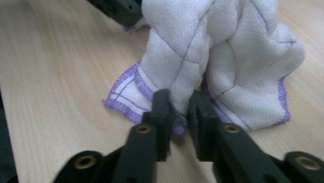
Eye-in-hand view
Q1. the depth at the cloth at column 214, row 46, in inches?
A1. 3.6

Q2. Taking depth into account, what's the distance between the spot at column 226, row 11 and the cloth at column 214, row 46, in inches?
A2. 0.7

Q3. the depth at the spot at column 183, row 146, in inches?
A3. 3.7

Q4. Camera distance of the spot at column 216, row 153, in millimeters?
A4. 70

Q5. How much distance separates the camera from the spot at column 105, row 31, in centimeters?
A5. 14.9

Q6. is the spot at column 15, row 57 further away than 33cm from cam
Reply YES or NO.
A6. NO

